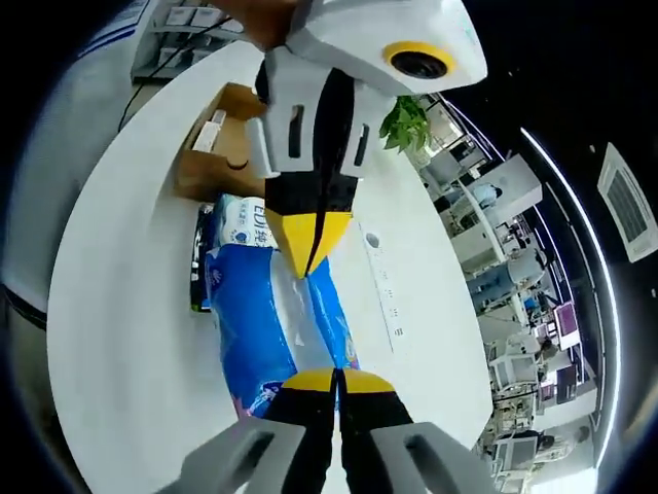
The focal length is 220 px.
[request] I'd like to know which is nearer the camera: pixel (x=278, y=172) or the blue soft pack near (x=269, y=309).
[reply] Closer: pixel (x=278, y=172)
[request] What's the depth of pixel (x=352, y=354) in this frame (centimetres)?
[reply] It's roughly 13.4 centimetres from the lens.
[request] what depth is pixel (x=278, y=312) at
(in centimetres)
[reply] The depth is 12.4 centimetres.
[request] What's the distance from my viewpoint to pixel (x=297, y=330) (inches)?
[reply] The camera is 5.0 inches from pixel (x=297, y=330).
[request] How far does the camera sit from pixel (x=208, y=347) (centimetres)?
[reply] About 20.4 centimetres from the camera.
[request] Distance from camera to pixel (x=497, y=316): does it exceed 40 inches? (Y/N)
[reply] Y
